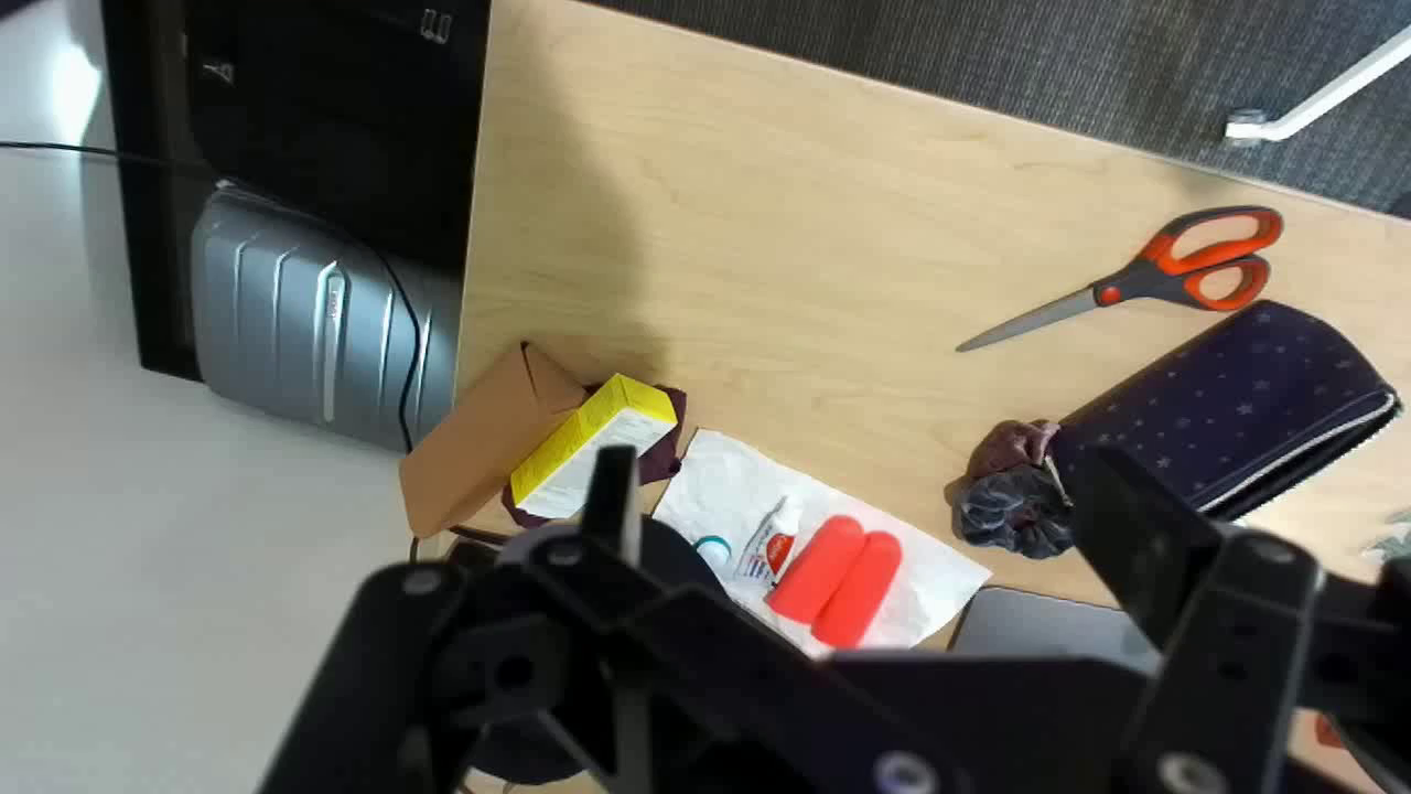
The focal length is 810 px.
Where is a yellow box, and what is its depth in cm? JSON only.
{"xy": [624, 415], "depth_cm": 56.4}
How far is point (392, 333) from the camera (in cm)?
121.1
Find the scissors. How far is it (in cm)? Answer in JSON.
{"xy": [1163, 277], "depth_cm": 54.0}
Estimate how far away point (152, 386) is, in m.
1.440
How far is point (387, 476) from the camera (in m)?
1.502
